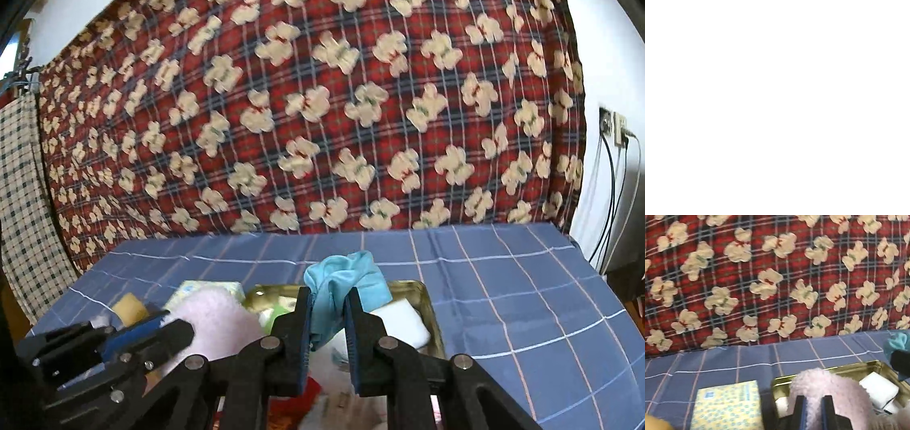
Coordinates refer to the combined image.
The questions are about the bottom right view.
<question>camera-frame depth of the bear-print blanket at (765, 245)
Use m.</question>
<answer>Roughly 0.389 m.</answer>
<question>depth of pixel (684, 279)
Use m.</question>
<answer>Roughly 0.376 m.</answer>
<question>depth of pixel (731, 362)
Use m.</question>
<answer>Roughly 0.402 m.</answer>
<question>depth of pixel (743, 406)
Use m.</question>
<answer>Roughly 0.205 m.</answer>
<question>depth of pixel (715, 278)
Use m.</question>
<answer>Roughly 0.395 m.</answer>
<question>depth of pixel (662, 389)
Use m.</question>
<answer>Roughly 0.314 m.</answer>
